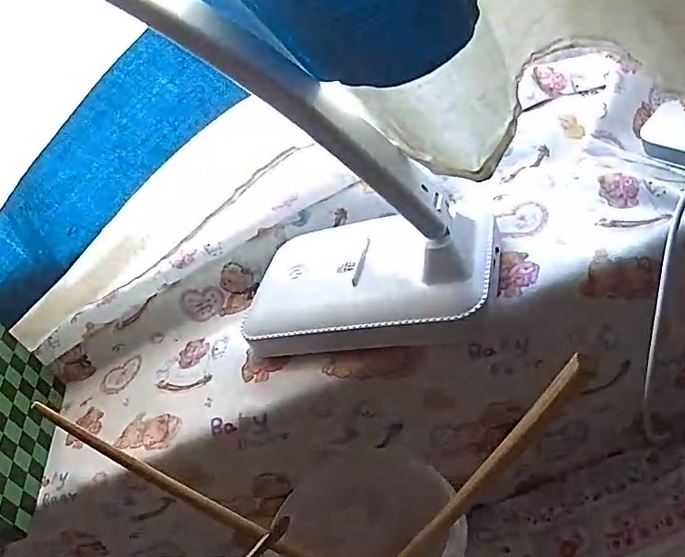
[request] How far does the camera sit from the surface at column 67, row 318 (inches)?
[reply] 13.9 inches.
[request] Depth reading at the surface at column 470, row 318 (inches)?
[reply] 9.2 inches.
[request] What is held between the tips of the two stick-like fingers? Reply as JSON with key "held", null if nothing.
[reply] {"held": null}
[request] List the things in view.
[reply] White lamp, bear-print cloth, wooden sticks, blue and pale fabric, green checkered object, white cable, pale round object
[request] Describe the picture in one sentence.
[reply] A white lamp with a slanted arm stands on a cloth printed with teddy bears, with blue and pale fabric behind it and two thin wooden sticks in the foreground.
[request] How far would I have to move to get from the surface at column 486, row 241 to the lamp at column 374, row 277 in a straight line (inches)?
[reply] 2.2 inches.
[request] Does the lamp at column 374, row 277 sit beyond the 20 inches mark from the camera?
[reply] No.
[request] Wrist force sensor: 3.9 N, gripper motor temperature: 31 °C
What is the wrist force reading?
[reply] 3.9 N
